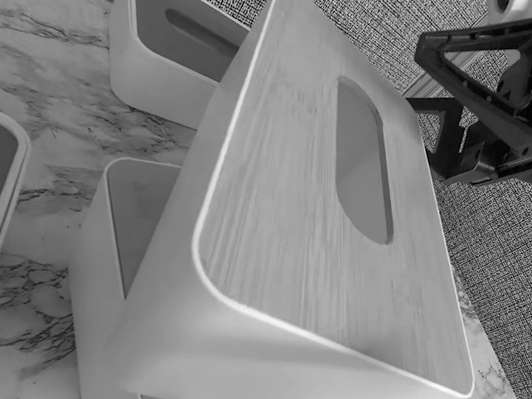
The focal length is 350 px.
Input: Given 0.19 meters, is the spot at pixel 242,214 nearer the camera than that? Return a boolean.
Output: true
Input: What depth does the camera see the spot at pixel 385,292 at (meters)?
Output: 0.133 meters
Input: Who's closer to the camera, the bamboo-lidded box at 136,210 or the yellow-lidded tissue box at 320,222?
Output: the yellow-lidded tissue box
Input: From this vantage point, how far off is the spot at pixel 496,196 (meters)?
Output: 0.616 meters
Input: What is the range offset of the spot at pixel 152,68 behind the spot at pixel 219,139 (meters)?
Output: 0.207 meters
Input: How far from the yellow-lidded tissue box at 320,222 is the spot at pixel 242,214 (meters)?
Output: 0.036 meters
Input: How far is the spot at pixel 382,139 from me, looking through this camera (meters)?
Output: 0.196 meters
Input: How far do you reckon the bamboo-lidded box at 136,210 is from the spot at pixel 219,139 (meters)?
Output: 0.087 meters
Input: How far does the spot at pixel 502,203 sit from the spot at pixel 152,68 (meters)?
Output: 0.621 meters
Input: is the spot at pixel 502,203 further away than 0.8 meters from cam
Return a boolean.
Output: false
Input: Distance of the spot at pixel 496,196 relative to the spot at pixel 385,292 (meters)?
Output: 0.630 meters
